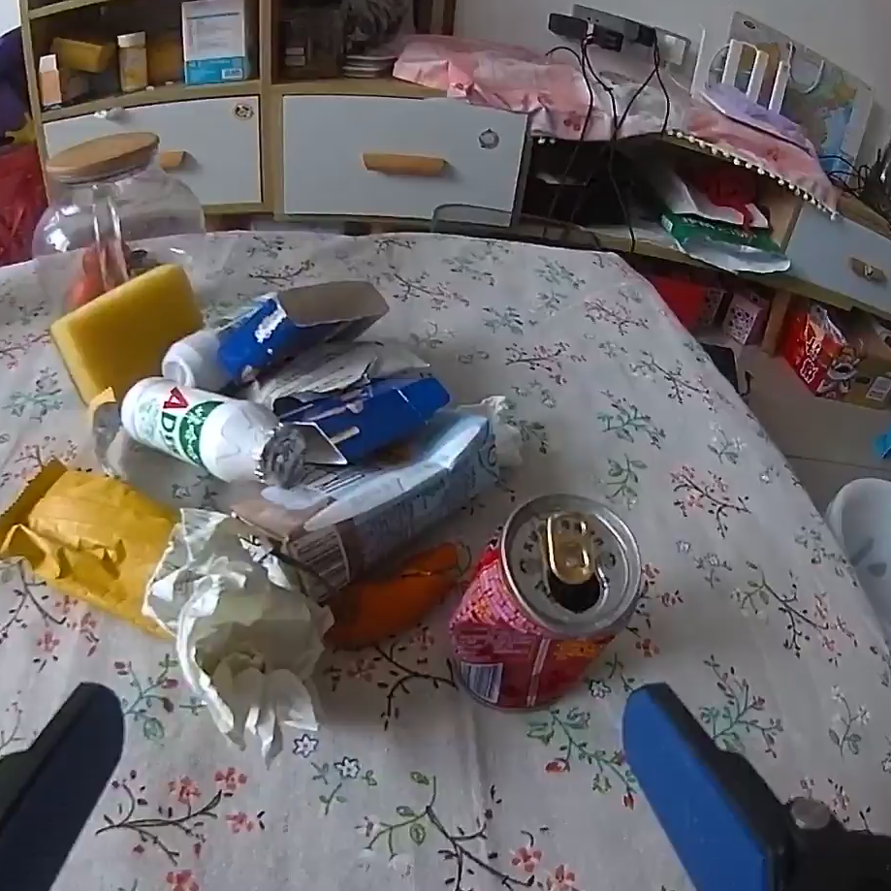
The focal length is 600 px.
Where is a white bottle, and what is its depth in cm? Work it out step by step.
Location: (234, 439)
Opposite edges: (203, 468), (224, 396)
Apparent size = √((224 − 203)² + (468 − 396)²) = 75 px
True size ≈ 3.3 cm
Depth = focal length × true size ÷ apparent size = 600 × 3.3 ÷ 75 = 26.4 cm
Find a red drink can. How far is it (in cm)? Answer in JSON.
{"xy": [551, 592], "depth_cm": 17.4}
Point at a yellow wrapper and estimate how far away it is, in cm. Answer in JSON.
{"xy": [88, 531], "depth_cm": 24.8}
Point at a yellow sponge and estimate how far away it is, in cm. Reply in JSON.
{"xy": [114, 339], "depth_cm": 30.2}
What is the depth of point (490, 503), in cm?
30.0
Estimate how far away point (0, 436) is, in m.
0.31
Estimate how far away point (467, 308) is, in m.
0.42
